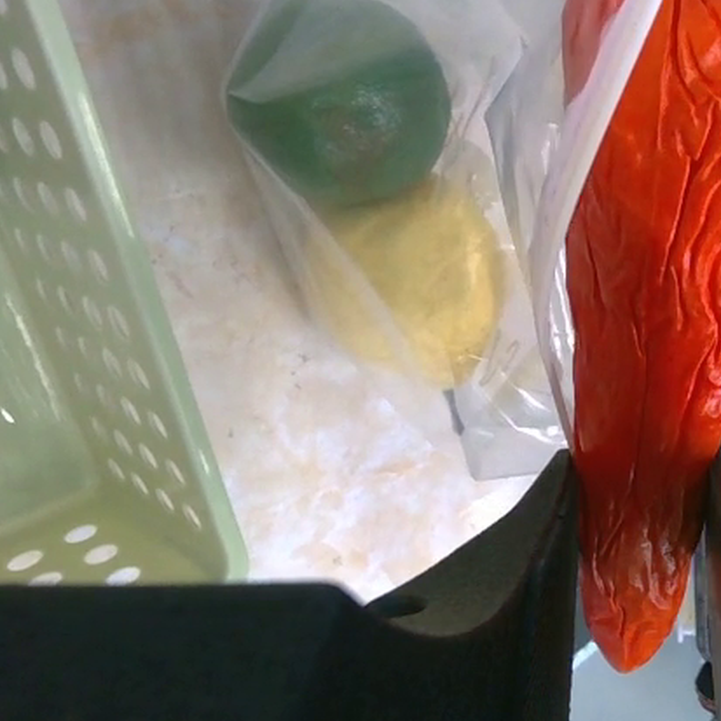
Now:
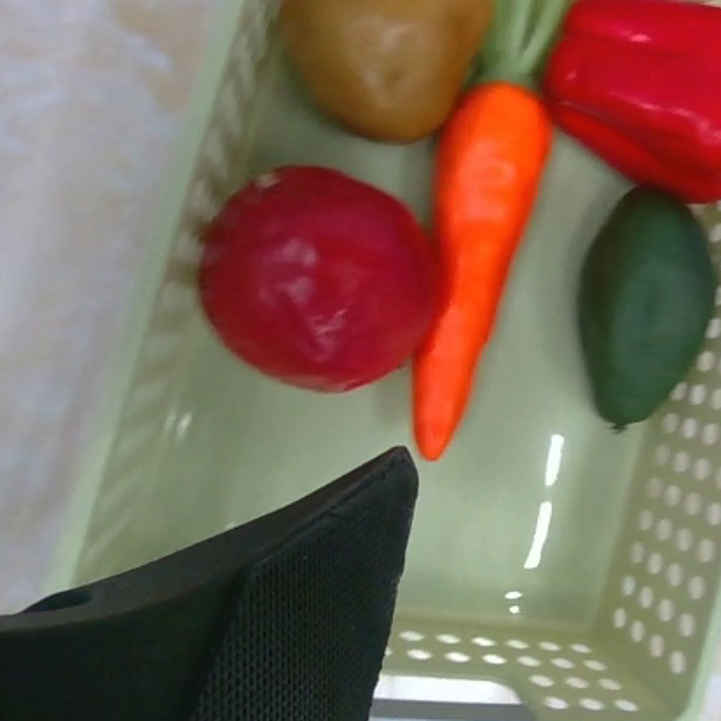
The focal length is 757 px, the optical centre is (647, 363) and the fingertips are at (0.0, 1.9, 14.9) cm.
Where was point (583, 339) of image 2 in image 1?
out of view
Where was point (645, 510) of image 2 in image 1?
[53, 325]
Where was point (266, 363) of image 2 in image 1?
out of view
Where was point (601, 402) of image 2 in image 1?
out of view
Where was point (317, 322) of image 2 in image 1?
out of view
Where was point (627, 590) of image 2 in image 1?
[101, 434]
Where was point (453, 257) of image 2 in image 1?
out of view
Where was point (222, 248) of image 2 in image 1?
out of view
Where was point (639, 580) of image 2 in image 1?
[102, 419]
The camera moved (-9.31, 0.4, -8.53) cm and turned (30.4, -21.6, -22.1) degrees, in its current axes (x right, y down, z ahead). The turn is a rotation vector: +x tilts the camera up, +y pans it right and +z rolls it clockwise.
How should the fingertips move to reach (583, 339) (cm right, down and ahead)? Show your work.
In image 1: out of view, so can't triangulate
Estimated depth ~ 31.4 cm
Right of the camera = (x - centre x) * depth / focal length = (583 - 647) * 31.4 / 757 = -2.7 cm
Down from the camera = (y - centre y) * depth / focal length = (339 - 363) * 31.4 / 757 = -1.0 cm
Offset = (right, down, depth) - fingertips = (-2.7, -1.0, 31.4) - (0.0, 1.9, 14.9) = (-2.7, -2.9, 16.5) cm
Between the fingers? no
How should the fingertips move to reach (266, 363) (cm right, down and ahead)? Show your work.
In image 1: out of view, so can't triangulate
Estimated depth ~ 23.2 cm
Right of the camera = (x - centre x) * depth / focal length = (266 - 647) * 23.2 / 757 = -11.7 cm
Down from the camera = (y - centre y) * depth / focal length = (363 - 363) * 23.2 / 757 = 0.0 cm
Offset = (right, down, depth) - fingertips = (-11.7, 0.0, 23.2) - (0.0, 1.9, 14.9) = (-11.7, -1.9, 8.3) cm
Between the fingers? no
